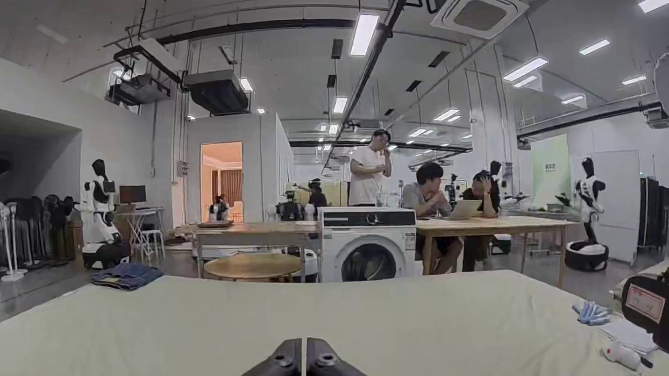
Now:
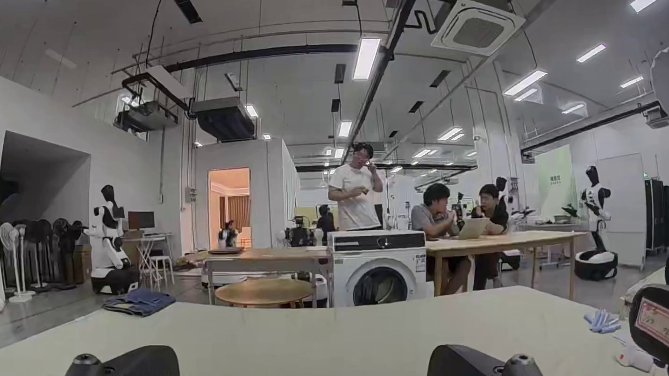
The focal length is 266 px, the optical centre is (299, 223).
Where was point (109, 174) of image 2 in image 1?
[100, 149]
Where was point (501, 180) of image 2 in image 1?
[496, 165]
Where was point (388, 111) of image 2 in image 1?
[385, 89]
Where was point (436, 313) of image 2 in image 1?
[422, 295]
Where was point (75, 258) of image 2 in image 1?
[67, 234]
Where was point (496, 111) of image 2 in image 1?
[494, 96]
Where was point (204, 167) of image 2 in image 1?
[197, 141]
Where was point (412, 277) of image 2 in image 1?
[401, 255]
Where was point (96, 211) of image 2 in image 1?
[87, 186]
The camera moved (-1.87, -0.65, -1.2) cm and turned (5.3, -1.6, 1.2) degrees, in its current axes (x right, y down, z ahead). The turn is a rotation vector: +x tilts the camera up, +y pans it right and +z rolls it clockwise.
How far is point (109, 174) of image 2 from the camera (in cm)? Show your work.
In image 1: (100, 149)
Lens distortion: too large to triangulate
Estimated depth ≈ 442.1 cm
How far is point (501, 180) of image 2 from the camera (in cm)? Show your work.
In image 1: (496, 165)
Lens distortion: too large to triangulate
Estimated depth ≈ 365.8 cm
